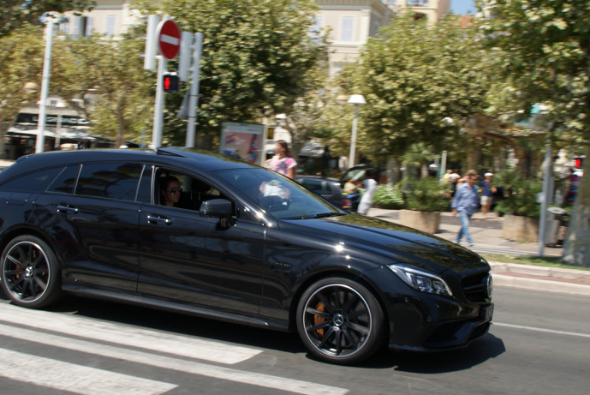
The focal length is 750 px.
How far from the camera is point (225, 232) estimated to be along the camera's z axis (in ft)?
20.3

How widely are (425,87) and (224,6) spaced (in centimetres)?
1096

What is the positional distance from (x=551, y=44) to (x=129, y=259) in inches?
340

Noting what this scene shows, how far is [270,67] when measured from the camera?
84.9ft

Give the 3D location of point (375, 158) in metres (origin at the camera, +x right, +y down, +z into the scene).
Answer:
(4.15, -2.04, 38.88)

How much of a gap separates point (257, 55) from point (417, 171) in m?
11.4

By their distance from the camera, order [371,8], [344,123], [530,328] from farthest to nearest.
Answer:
1. [371,8]
2. [344,123]
3. [530,328]

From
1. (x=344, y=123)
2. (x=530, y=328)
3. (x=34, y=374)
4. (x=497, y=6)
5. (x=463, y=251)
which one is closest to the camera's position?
(x=34, y=374)

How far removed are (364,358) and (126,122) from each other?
4124 centimetres

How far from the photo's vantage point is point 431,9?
76829 millimetres

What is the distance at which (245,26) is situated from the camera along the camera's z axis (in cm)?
2511

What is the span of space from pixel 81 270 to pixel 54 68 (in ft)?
118

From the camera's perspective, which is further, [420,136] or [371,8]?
[371,8]

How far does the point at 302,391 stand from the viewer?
514cm

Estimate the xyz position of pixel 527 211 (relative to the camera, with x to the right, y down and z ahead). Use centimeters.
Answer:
(655, 38, 2125)

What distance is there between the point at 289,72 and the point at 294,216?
20.6 metres

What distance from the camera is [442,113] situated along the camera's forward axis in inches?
1312

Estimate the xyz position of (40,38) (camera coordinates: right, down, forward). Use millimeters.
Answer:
(-13873, -8691, 40839)

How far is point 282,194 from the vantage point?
6699 mm

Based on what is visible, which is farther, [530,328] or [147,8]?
[147,8]

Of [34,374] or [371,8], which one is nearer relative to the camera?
[34,374]

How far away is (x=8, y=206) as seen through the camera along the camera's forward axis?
23.8 feet

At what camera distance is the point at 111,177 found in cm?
692
